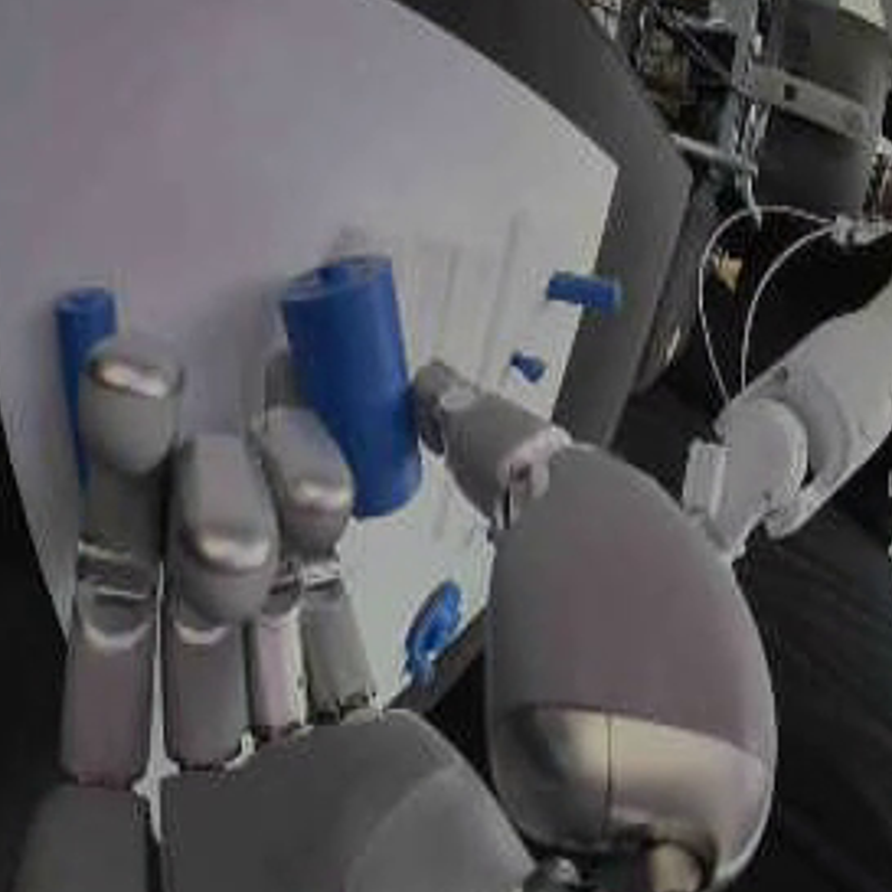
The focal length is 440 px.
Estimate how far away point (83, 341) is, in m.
0.083
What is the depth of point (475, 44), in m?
0.156
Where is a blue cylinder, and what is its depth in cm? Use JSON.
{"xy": [341, 318], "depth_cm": 11.2}
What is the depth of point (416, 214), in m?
0.170
